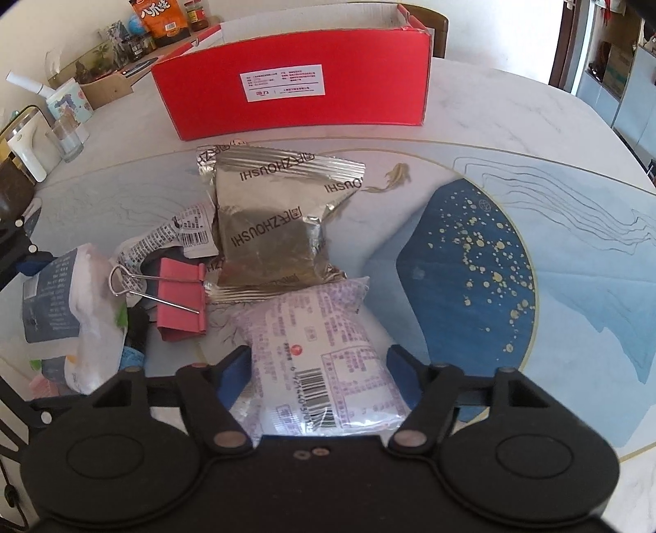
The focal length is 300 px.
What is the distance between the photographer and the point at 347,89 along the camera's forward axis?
0.248m

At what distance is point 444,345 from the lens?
16.3 cm

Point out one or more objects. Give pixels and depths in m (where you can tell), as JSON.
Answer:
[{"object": "pink binder clip", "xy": [181, 295], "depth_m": 0.178}, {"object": "silver foil packet", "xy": [275, 230], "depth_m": 0.165}, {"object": "white jug", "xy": [24, 155]}, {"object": "glass", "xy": [67, 139]}, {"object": "pink snack packet", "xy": [320, 353], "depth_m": 0.125}, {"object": "open red box", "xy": [296, 94], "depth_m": 0.258}]

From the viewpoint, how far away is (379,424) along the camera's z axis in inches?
4.24

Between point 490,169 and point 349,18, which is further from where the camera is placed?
point 349,18

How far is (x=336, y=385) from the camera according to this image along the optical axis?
11.5 centimetres

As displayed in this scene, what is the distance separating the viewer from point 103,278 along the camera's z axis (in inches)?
5.62

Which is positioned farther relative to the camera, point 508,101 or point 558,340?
point 508,101

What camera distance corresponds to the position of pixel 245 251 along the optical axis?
0.172 metres

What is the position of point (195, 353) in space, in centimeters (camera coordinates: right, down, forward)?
(-7.9, 4.6, 17.7)

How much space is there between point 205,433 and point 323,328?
8.1 centimetres

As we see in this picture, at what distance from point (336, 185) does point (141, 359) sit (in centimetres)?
16.4

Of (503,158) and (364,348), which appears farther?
(503,158)

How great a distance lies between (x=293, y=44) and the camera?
20.8 centimetres

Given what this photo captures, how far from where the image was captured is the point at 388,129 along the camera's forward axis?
0.277m

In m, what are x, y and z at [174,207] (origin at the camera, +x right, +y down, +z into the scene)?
(-0.135, -0.066, 0.253)

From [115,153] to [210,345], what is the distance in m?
0.369

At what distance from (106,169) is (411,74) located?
394 mm
